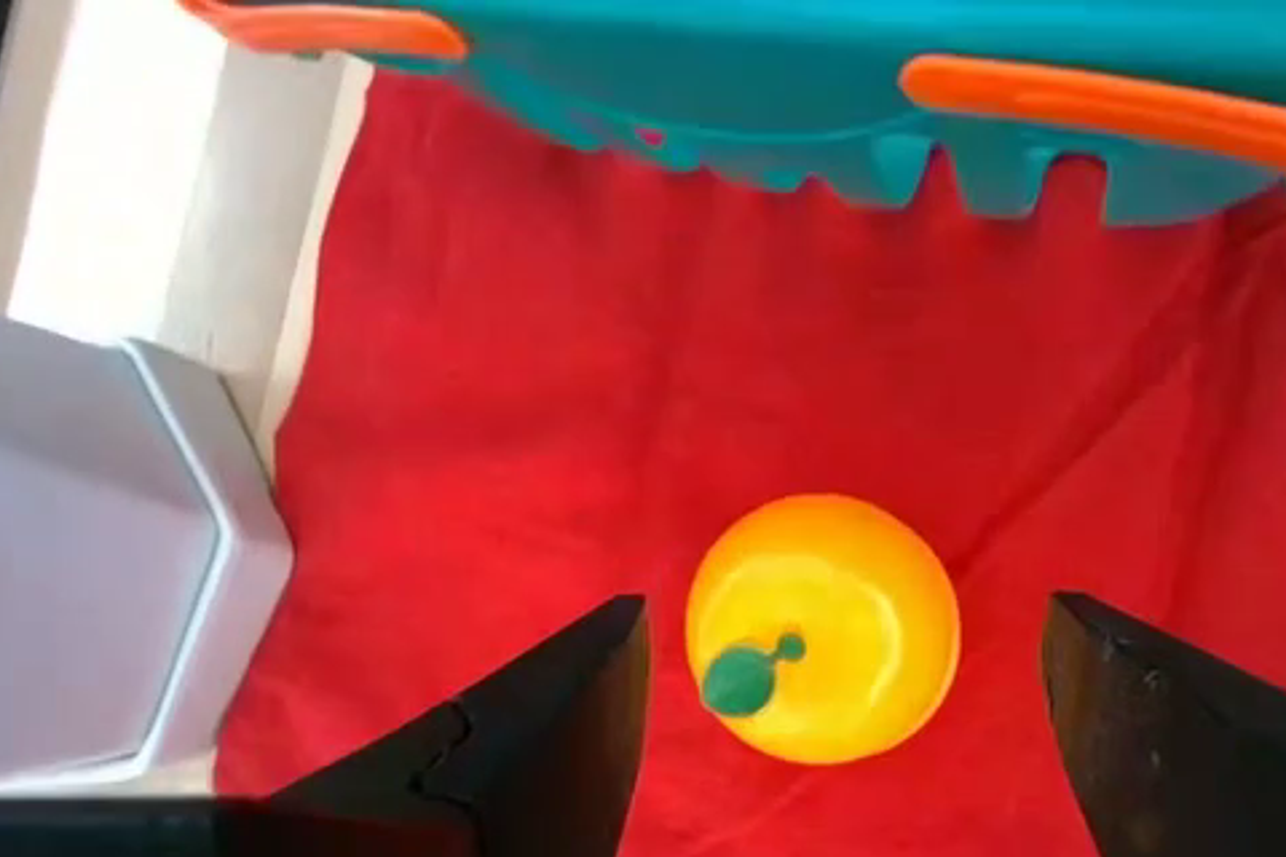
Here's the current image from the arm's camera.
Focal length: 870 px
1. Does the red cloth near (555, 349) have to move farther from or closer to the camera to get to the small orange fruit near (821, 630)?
closer
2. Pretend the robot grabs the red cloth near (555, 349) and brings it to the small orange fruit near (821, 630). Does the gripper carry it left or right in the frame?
right
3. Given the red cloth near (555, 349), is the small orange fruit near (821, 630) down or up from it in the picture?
down
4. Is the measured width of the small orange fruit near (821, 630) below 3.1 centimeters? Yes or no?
no
